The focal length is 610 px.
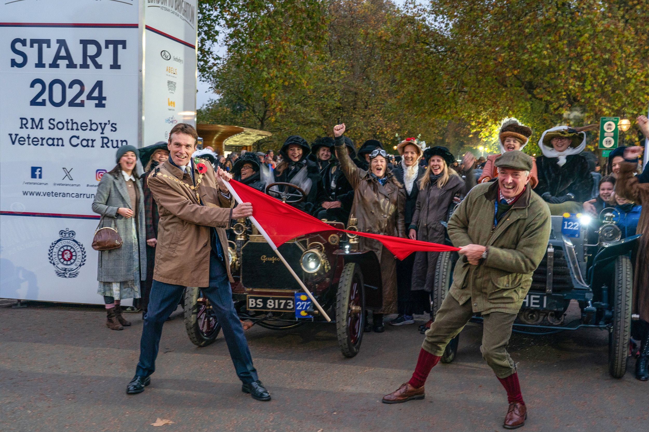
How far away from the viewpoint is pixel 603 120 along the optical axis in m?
15.2

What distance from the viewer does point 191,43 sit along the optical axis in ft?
28.1

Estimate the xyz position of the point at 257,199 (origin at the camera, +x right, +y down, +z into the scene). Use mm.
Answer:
(-553, -134, 5102)

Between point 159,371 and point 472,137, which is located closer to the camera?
point 159,371

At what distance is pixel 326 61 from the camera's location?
30844mm

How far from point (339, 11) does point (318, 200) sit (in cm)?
2971

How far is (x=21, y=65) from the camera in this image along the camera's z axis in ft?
24.4

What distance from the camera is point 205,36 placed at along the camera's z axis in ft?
58.0

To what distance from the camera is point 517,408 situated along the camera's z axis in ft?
13.7

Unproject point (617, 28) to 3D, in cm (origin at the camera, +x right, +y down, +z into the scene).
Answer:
(854, -548, 1791)

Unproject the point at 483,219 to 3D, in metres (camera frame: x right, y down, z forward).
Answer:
(1.09, 0.02, 4.21)

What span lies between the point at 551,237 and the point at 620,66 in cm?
1549

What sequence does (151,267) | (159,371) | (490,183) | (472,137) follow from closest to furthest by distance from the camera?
(490,183) → (159,371) → (151,267) → (472,137)

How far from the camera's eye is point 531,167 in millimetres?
4090

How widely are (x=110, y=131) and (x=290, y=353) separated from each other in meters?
3.57

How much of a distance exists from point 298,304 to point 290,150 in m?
2.86

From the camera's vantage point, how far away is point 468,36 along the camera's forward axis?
20.9 metres

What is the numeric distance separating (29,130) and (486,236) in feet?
19.2

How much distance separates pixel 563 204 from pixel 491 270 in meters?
2.31

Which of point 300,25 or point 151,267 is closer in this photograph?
point 151,267

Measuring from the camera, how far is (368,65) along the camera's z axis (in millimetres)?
35000

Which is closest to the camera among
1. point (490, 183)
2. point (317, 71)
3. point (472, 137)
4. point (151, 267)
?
point (490, 183)

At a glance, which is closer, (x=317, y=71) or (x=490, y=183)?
(x=490, y=183)
